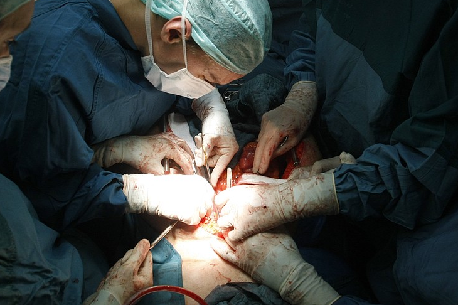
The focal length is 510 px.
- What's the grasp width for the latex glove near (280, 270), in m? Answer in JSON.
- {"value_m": 0.092}
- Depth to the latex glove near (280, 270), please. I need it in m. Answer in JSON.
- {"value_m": 0.947}
